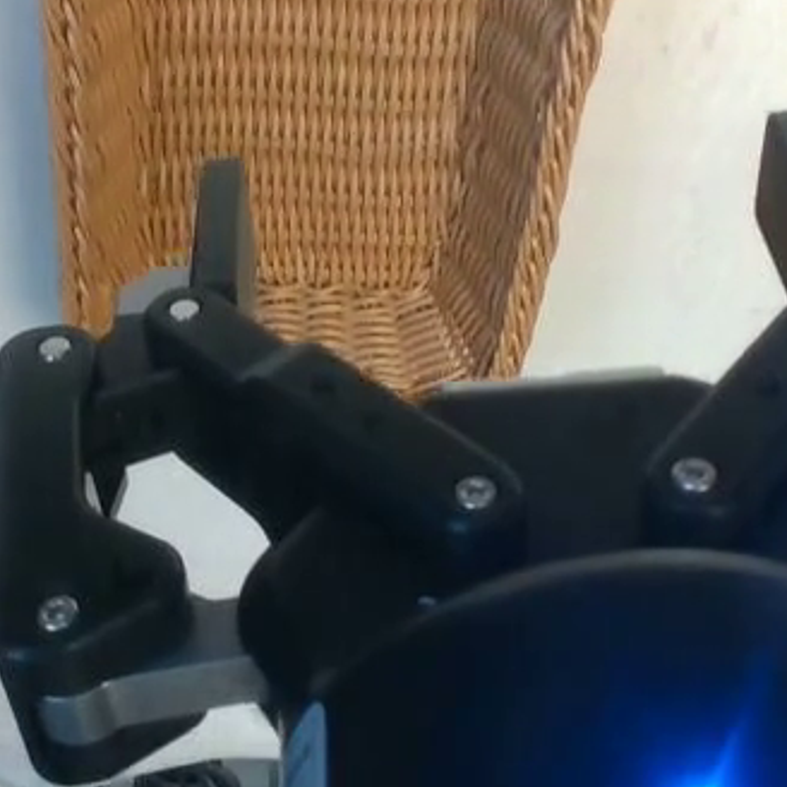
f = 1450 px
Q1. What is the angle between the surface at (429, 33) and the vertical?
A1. 90°

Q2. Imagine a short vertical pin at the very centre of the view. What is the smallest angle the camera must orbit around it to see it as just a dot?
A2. 45°

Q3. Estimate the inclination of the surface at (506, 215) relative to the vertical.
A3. 18°

